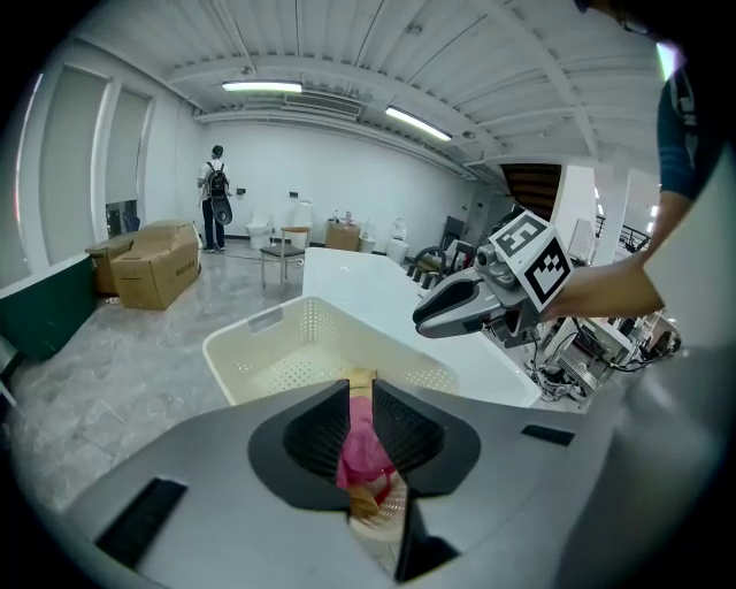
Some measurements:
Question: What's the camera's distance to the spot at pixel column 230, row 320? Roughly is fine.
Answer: roughly 1.23 m

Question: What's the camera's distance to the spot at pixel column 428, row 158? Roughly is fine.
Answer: roughly 3.34 m

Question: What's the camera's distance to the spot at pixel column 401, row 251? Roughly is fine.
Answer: roughly 3.96 m

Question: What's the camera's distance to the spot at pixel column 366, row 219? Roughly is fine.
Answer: roughly 3.87 m

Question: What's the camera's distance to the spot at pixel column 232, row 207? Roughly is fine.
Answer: roughly 3.00 m

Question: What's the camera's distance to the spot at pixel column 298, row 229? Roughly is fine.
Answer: roughly 1.52 m

